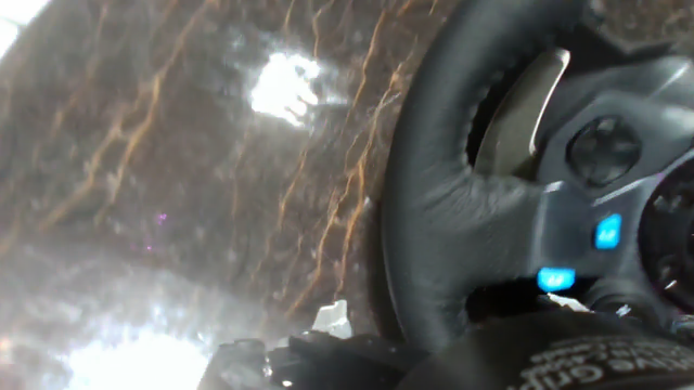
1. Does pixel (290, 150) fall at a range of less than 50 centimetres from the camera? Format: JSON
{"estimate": true}
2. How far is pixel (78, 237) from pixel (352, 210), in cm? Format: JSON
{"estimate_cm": 16.4}
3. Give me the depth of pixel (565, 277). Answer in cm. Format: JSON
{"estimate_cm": 21.4}
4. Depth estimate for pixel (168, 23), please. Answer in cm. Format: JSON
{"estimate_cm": 34.5}
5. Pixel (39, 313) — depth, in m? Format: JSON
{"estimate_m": 0.263}
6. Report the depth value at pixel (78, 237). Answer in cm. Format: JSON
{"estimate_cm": 28.1}
